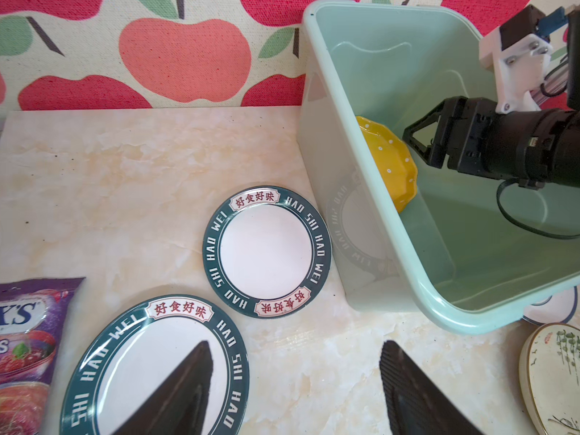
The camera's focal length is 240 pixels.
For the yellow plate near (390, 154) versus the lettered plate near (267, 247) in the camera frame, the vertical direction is up.
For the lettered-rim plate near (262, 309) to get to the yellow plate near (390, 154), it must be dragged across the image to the right.
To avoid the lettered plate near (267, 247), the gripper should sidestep right.
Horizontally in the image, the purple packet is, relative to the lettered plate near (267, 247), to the left.
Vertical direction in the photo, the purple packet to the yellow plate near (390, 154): up.
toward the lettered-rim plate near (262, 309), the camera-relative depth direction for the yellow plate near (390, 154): closer
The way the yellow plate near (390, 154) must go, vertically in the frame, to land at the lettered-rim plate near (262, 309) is down.
